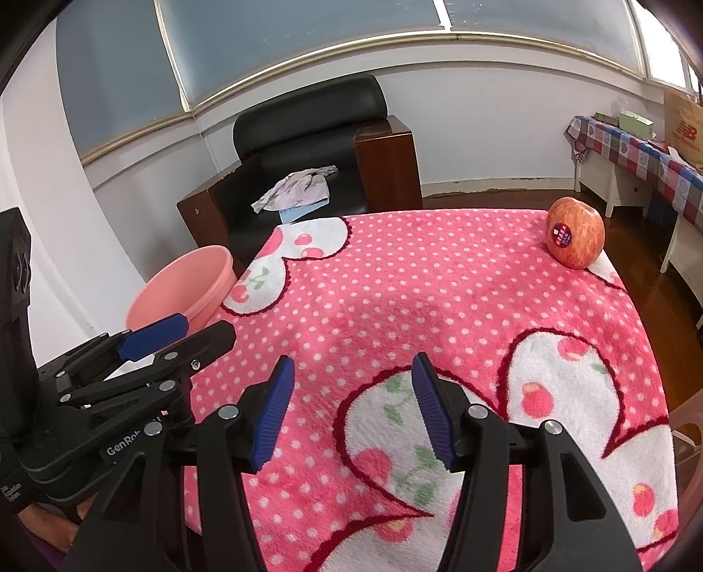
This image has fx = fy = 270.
more distant of the point at x=537, y=337 / the point at x=389, y=460:
point at x=537, y=337
the apple at pixel x=576, y=237 to the point at x=289, y=414 dist (centimetres):
32.6
the point at x=502, y=130 distance to camera (centimetres):
117.1
